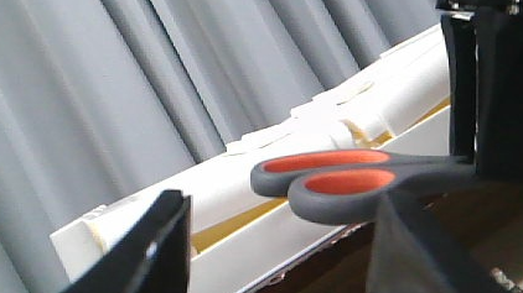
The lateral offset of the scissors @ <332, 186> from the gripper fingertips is 2.1 centimetres to the right.
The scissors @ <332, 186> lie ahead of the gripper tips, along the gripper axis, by 9.9 centimetres.
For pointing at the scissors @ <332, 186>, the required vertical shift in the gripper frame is down.
